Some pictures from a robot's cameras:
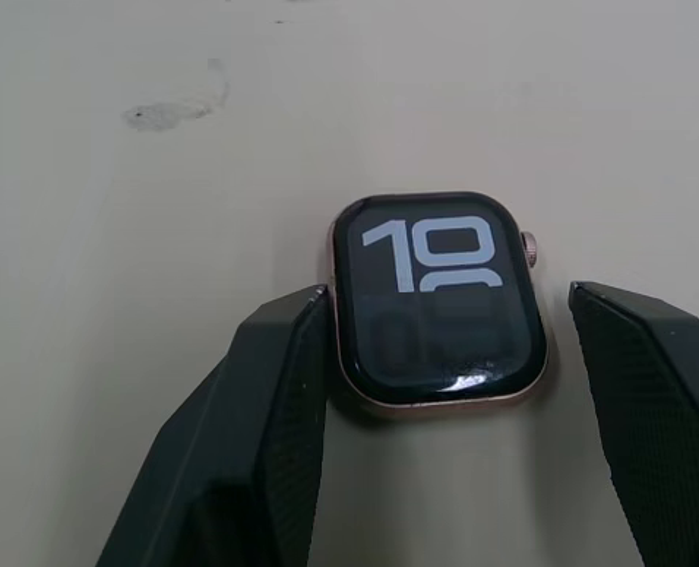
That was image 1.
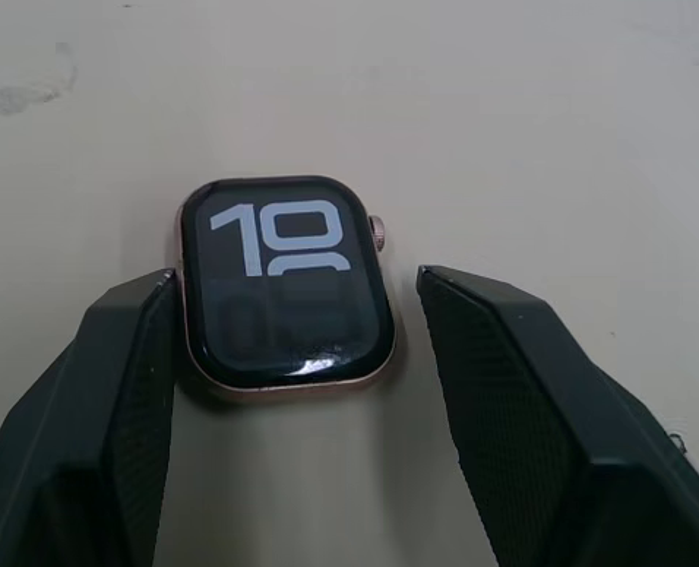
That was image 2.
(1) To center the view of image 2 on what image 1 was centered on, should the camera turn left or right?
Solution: left
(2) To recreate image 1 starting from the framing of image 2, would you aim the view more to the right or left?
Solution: left
